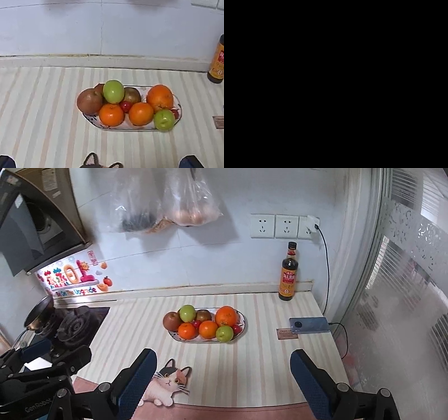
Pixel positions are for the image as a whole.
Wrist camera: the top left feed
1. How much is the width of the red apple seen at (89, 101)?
6.6 cm
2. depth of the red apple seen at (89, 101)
54.2 cm
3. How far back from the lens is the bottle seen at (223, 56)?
61.9 cm
